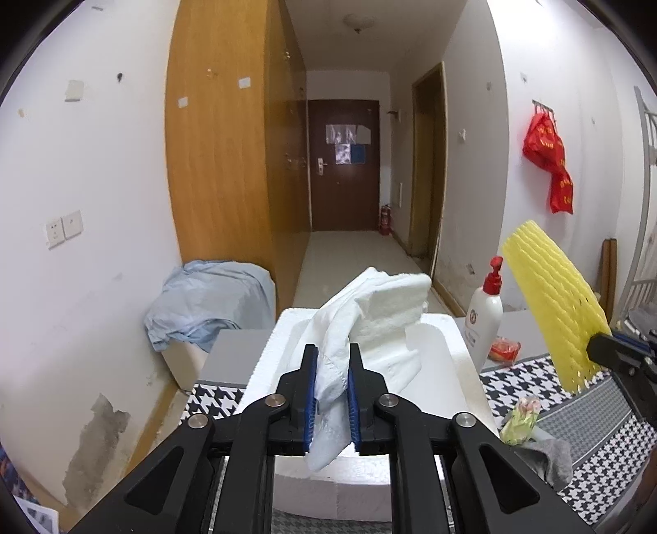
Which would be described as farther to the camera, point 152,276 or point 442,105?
point 442,105

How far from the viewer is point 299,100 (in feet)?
7.525

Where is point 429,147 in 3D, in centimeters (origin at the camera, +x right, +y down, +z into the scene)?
(104.4, -145.8, 224.4)

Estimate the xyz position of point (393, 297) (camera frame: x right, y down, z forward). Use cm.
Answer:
(3.5, 0.7, 13.6)

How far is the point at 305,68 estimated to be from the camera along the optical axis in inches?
98.79

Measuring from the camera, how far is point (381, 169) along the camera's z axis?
3386mm

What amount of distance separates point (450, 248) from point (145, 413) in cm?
226.3

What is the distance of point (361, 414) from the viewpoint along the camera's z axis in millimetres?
74

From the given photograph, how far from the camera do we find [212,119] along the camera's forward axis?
97.9 cm

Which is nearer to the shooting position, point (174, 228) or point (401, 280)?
point (401, 280)

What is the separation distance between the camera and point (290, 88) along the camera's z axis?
159.7 centimetres

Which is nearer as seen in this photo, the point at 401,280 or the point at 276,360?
the point at 401,280

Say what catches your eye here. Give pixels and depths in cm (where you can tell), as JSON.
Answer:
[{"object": "open foam box", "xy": [455, 352], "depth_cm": 19.5}, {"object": "grey sock", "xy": [545, 456]}, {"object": "white cloth", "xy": [361, 329], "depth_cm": 12.7}]

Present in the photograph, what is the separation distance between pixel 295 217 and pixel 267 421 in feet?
7.130

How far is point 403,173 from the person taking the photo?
283.4 cm

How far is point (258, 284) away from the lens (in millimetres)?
1245

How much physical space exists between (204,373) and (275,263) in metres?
1.042

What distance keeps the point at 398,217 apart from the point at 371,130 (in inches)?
53.61
